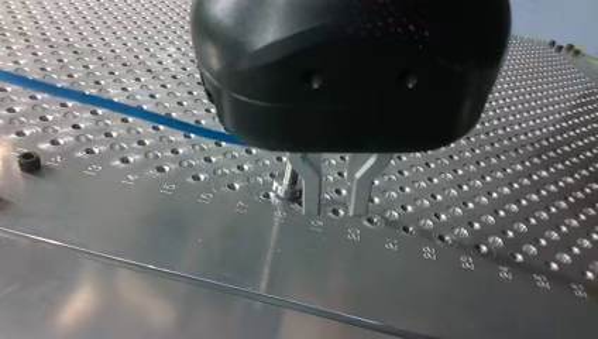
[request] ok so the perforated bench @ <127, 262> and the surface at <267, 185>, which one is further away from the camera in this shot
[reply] The surface at <267, 185>.
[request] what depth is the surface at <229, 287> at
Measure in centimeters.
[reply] 18.0 cm.
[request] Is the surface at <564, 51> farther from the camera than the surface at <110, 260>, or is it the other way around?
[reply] The surface at <564, 51>.
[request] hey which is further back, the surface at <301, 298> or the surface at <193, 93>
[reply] The surface at <193, 93>.
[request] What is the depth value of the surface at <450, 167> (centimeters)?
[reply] 30.6 cm.
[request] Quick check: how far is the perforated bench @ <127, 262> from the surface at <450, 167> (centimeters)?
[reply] 22.3 cm.
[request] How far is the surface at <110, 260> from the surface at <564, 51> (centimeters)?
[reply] 80.5 cm.
